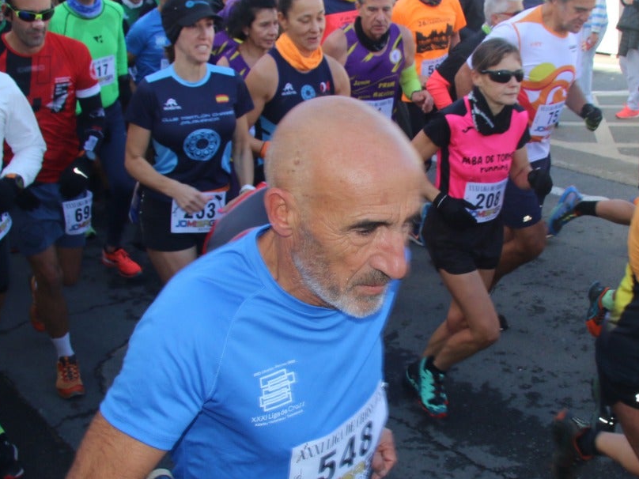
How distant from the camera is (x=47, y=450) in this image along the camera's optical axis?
4333mm

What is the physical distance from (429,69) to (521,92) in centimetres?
204

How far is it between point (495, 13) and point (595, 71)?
8.23m

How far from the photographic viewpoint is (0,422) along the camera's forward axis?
14.9 ft

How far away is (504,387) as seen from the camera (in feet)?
15.7

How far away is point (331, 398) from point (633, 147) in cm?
860

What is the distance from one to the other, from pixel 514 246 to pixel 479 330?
1.01 metres

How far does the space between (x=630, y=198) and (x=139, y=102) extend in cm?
499

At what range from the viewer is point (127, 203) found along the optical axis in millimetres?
6434

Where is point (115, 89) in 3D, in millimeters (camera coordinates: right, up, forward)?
(-1485, 1094, 6568)

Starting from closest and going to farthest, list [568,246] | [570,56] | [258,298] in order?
[258,298], [570,56], [568,246]

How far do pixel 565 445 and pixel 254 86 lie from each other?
2919 mm

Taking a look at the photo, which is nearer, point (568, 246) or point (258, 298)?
point (258, 298)

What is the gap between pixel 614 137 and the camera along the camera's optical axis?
1015 centimetres

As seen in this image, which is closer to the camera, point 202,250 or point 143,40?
point 202,250

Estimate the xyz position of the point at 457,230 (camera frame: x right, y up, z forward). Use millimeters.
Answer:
(684, 45, 4308)

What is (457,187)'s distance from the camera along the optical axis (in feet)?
14.4

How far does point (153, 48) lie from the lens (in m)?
7.86

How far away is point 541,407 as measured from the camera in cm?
454

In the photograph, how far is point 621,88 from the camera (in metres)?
13.1

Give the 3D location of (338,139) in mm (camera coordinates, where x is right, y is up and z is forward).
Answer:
(41, 205, 1809)

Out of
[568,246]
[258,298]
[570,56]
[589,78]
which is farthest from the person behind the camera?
[589,78]

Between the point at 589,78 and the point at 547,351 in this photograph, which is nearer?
the point at 547,351
